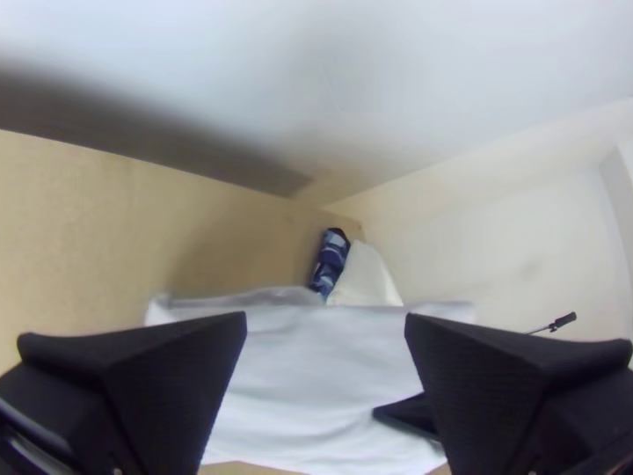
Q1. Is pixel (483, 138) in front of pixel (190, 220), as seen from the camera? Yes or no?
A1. No

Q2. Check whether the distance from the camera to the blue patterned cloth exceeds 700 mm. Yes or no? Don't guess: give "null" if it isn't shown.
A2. No

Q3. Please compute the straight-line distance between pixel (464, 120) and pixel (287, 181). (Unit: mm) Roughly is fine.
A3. I'd say 539 mm.

